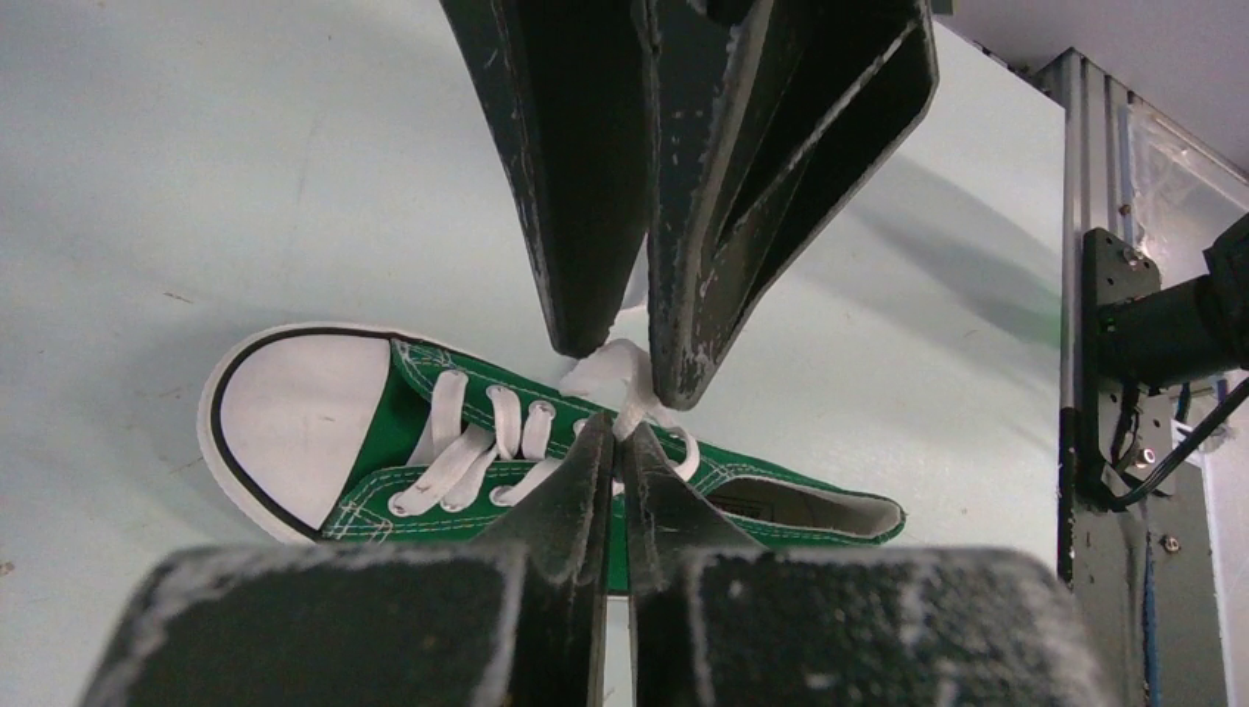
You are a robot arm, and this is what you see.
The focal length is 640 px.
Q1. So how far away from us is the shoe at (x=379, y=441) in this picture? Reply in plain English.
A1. The shoe at (x=379, y=441) appears at a camera distance of 218 mm.

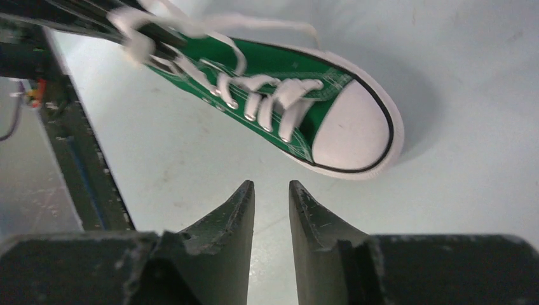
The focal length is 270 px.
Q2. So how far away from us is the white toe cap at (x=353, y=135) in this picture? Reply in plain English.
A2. The white toe cap at (x=353, y=135) appears at a camera distance of 202 mm.

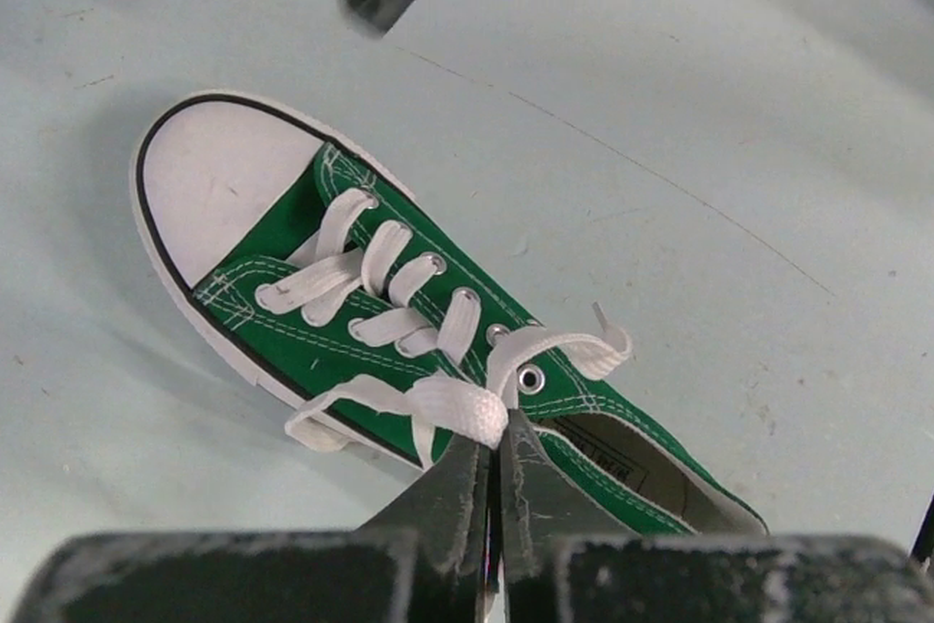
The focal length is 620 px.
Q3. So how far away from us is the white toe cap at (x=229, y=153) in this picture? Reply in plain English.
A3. The white toe cap at (x=229, y=153) appears at a camera distance of 213 mm.

